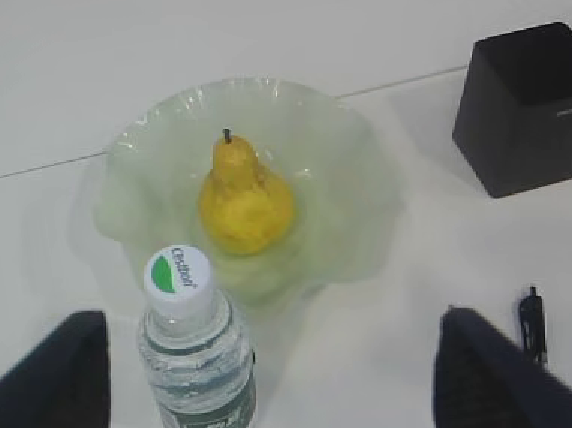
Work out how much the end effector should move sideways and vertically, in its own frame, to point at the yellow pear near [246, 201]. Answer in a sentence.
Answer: The sideways and vertical offset from the gripper's axis to the yellow pear near [246, 201] is 0.5 in left and 5.2 in down.
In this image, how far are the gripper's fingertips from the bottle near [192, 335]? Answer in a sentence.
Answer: The separation between the fingertips and the bottle near [192, 335] measures 9.4 in.
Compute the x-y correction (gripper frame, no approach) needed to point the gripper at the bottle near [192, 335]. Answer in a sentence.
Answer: The alignment correction needed for the bottle near [192, 335] in the gripper frame is 1.4 in left and 5.1 in down.
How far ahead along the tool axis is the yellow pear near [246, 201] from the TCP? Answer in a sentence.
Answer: The yellow pear near [246, 201] lies ahead of the gripper tips, along the gripper axis, by 14.4 in.
